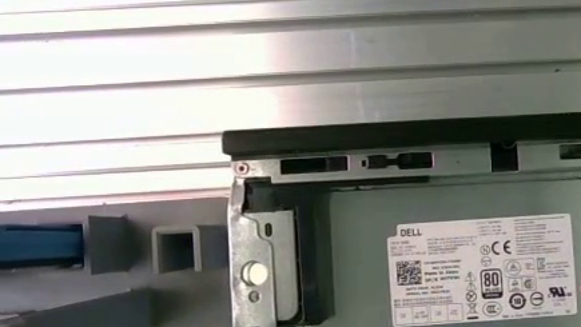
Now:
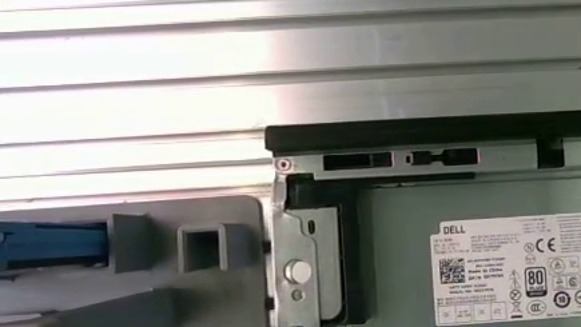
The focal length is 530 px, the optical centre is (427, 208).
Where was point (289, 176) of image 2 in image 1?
[247, 180]
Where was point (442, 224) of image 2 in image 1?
[399, 227]
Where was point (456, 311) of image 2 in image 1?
[412, 312]
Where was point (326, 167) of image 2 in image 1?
[283, 171]
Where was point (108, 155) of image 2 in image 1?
[87, 157]
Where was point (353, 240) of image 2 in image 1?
[309, 243]
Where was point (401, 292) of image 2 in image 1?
[359, 294]
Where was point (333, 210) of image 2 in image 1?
[289, 213]
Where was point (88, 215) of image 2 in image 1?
[66, 217]
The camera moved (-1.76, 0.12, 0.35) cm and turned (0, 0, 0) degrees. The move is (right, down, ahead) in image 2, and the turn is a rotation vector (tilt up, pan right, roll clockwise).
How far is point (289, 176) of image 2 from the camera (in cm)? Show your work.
Same point in image 1: (247, 180)
Lens distortion: small
With the camera's turn undone = (247, 180) rotated by (0, 0, 0) degrees = (247, 180)
Disparity in x = 247 − 289 = -42 px
Pixels from centre = 247 − 427 = -180 px
Depth = (focal length × move right − pixels from centre × move ahead) / disparity = (530 × (-1.76) − (-180) × 0.35) / (-42) = (-932.8 − (-63)) / (-42) = -869.8 / (-42) = 20.7 cm
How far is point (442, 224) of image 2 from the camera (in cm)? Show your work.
Same point in image 1: (399, 227)
Lens distortion: small
With the camera's turn undone = (399, 227) rotated by (0, 0, 0) degrees = (399, 227)
Disparity in x = 399 − 442 = -43 px
Pixels from centre = 399 − 427 = -28 px
Depth = (focal length × move right − pixels from centre × move ahead) / disparity = (530 × (-1.76) − (-28) × 0.35) / (-43) = (-932.8 − (-9.8)) / (-43) = -923 / (-43) = 21.5 cm
